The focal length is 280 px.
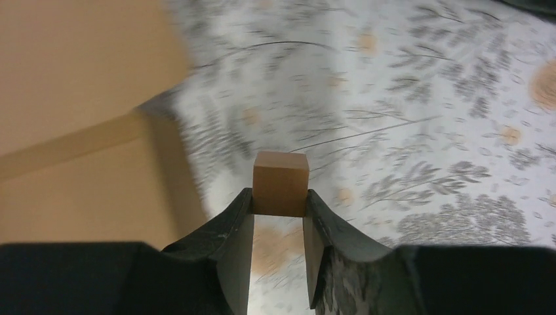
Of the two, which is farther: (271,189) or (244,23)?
(244,23)

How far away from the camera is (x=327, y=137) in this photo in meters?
0.246

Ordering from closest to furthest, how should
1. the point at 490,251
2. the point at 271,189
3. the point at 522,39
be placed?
1. the point at 490,251
2. the point at 271,189
3. the point at 522,39

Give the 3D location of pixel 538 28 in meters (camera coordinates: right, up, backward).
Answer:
(0.206, 0.106, -0.225)

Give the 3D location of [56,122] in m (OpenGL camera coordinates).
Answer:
(-0.156, 0.027, -0.196)

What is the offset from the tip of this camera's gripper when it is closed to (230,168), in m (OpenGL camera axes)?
(-0.044, 0.011, -0.105)

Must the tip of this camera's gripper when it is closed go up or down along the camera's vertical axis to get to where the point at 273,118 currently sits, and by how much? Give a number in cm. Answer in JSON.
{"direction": "up", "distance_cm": 5.5}

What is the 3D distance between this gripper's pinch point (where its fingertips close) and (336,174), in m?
0.110

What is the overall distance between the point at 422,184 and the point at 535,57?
0.440 ft

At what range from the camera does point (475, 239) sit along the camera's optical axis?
0.794 feet

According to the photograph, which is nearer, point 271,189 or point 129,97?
point 271,189

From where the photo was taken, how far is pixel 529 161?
0.765ft

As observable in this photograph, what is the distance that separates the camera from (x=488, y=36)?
0.228 m

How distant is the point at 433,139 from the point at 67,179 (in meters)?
0.335

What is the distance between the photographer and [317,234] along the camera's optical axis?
8.7 cm

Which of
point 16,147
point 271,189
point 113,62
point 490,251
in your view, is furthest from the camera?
point 16,147

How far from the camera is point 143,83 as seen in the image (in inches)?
7.17

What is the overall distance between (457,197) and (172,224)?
0.232 m

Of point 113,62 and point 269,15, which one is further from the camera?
point 269,15

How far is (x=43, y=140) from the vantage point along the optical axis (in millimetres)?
202

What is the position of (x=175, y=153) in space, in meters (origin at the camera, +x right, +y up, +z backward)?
(-0.086, 0.006, -0.232)

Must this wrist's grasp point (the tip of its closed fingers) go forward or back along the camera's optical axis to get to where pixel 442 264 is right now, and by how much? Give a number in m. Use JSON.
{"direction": "back", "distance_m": 0.117}

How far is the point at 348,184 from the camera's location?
247mm

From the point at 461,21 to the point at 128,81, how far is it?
25.8 cm

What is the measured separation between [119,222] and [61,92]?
0.132 metres

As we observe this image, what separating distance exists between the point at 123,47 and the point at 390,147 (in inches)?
8.26

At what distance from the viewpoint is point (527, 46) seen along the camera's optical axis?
227 mm
